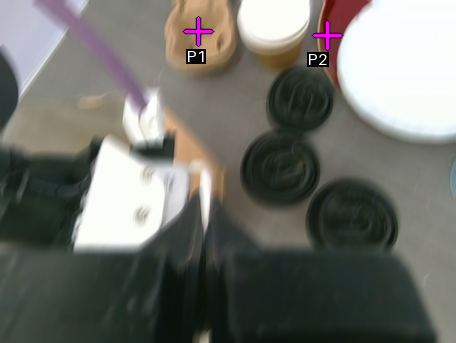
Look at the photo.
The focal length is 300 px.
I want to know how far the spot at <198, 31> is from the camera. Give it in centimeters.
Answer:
From the viewpoint of this photo, the spot at <198, 31> is 48.5 centimeters away.
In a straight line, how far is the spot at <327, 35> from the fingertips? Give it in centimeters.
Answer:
The distance from the fingertips to the spot at <327, 35> is 40.7 centimeters.
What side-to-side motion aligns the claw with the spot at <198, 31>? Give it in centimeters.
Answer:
The lateral move that lines the hand up with the spot at <198, 31> is 1.9 centimeters left.
